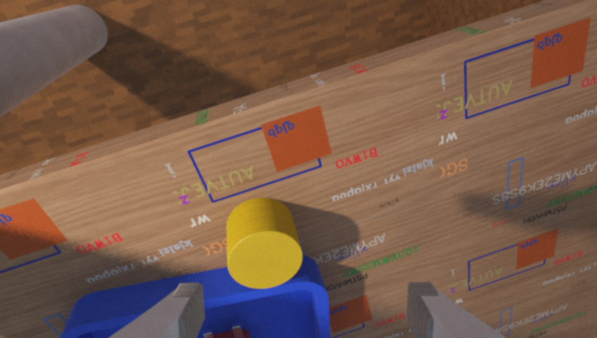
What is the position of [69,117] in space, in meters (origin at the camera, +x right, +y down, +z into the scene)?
(-0.497, -0.111, 0.782)

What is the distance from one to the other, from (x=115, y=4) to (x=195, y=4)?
0.494 ft

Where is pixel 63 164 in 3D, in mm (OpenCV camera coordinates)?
(-143, -3, 219)

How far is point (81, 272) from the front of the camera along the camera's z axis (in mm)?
247

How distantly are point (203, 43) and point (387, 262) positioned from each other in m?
0.64

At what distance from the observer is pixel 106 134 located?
815 millimetres

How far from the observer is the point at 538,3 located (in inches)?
9.55

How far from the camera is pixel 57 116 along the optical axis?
0.78 metres

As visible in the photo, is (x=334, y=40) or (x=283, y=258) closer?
(x=283, y=258)

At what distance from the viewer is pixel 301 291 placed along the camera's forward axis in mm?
292

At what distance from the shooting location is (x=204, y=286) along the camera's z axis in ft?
0.83

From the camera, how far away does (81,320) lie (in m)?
0.24

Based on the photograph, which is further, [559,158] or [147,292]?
[559,158]

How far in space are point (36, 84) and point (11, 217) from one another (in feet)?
1.00

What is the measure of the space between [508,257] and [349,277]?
15.0cm

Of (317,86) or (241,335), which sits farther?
(241,335)

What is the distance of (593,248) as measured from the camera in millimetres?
344
